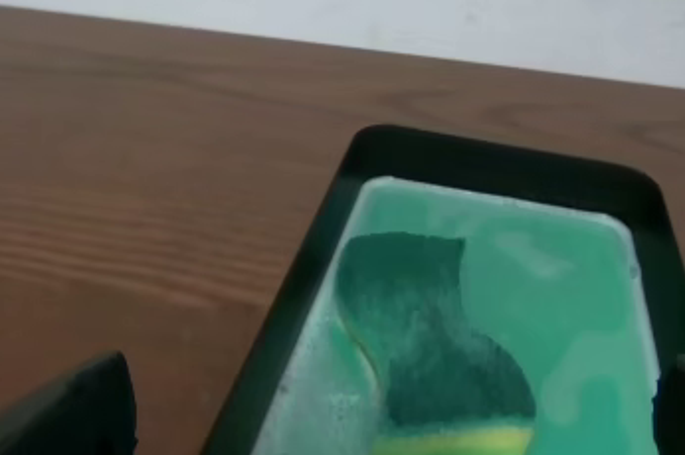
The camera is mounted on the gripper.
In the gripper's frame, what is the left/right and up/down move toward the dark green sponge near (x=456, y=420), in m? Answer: 0.023 m right; 0.122 m down
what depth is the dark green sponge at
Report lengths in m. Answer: 0.241 m
